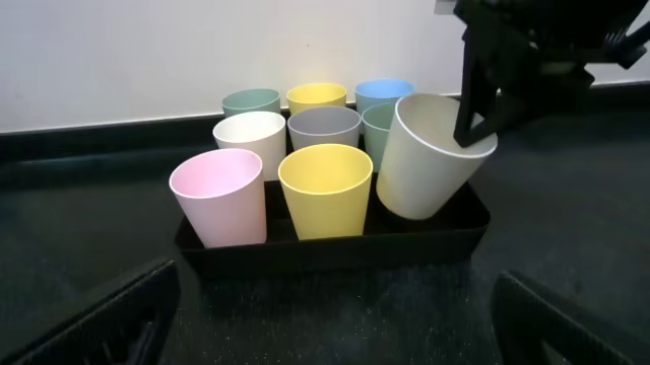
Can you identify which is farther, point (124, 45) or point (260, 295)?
point (124, 45)

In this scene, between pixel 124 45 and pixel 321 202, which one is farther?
pixel 124 45

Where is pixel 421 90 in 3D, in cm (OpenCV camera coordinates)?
(15.1, -13.4, 47.5)

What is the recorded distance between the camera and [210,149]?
50.0 cm

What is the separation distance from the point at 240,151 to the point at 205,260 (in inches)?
3.65

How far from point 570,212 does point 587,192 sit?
49mm

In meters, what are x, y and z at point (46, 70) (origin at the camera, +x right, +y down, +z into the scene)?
(-0.380, -0.158, 0.456)

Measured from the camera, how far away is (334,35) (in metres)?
0.434

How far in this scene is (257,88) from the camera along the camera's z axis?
46.7 cm

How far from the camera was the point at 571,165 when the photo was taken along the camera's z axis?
1.274ft

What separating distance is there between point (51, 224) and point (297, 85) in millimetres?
346

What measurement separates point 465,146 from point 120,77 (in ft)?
1.522

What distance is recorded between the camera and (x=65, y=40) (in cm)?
43.6

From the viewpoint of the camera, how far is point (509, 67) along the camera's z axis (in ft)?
0.565

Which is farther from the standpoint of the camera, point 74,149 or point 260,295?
point 74,149

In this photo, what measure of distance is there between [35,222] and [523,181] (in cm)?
56.4

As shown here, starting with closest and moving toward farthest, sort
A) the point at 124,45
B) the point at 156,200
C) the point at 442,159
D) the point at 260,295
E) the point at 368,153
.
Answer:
the point at 442,159 < the point at 260,295 < the point at 368,153 < the point at 156,200 < the point at 124,45

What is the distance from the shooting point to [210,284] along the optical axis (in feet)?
0.921

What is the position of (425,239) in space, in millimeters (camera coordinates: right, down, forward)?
(83, 44, 255)

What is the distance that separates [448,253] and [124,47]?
1.552 ft

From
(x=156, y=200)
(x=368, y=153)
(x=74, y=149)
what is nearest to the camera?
(x=368, y=153)

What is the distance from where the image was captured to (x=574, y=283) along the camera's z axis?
0.252 m

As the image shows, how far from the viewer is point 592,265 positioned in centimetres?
26.5
